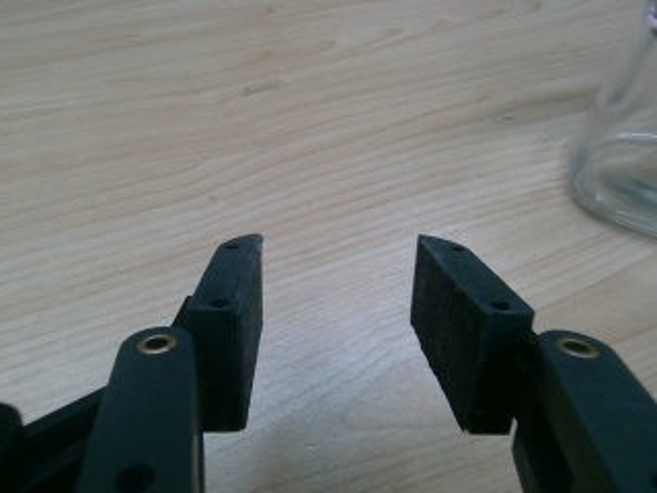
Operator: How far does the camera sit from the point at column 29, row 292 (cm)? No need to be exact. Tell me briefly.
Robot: 15 centimeters, roughly.
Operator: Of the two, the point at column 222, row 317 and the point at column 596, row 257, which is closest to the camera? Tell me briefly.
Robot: the point at column 222, row 317
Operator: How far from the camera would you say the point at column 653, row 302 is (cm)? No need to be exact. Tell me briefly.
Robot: Approximately 16 centimeters.
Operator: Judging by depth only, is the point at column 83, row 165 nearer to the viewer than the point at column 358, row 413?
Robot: No.
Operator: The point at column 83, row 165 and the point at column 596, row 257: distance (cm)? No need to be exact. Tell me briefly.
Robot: Around 22 centimeters.
